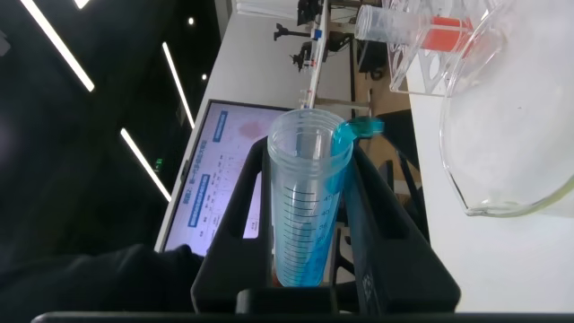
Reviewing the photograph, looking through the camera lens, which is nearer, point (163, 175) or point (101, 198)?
point (101, 198)

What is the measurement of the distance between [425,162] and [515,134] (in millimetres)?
148

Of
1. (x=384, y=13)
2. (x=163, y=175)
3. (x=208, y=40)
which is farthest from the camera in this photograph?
(x=208, y=40)

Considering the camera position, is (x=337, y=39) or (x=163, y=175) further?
(x=163, y=175)

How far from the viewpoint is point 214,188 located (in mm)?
2953

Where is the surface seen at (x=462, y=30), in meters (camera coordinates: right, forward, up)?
(0.168, 0.266, 0.120)

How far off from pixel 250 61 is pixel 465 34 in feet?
13.28

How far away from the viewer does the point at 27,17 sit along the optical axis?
9.592ft

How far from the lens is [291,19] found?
4307 millimetres

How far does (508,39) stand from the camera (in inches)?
9.87

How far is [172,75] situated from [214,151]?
2256mm

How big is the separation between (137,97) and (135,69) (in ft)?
1.28

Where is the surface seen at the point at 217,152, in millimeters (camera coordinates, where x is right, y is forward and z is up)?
(-694, 3151, 80)

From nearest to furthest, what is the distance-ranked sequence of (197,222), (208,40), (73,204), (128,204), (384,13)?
(384,13)
(197,222)
(73,204)
(128,204)
(208,40)

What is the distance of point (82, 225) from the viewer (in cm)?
338.1

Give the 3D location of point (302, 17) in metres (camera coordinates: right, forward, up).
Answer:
(0.213, 2.891, 1.432)

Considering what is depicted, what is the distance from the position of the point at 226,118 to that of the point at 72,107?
1783 millimetres

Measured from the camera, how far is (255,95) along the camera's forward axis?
378.6cm

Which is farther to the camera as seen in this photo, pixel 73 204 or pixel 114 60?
pixel 114 60

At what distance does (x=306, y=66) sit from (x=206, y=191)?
1941 millimetres

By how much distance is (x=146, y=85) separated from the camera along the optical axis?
13.941 ft

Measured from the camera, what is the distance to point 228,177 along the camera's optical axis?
302.8 centimetres

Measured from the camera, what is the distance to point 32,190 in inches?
115.94
